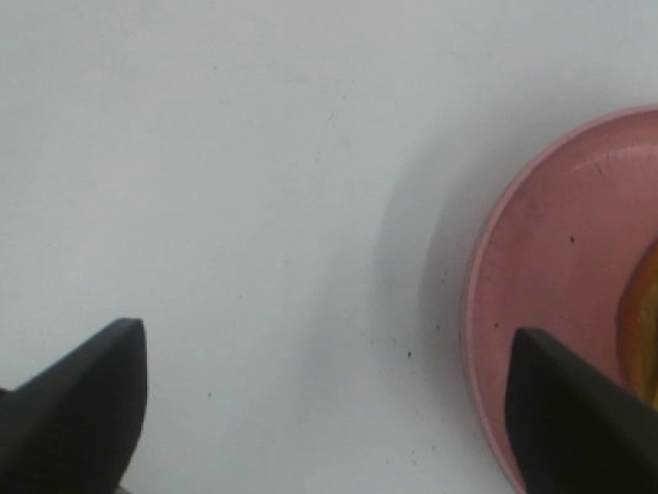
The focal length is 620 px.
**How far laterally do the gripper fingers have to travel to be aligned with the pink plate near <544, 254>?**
98 mm right.

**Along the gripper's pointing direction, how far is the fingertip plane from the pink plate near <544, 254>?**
About 151 mm.

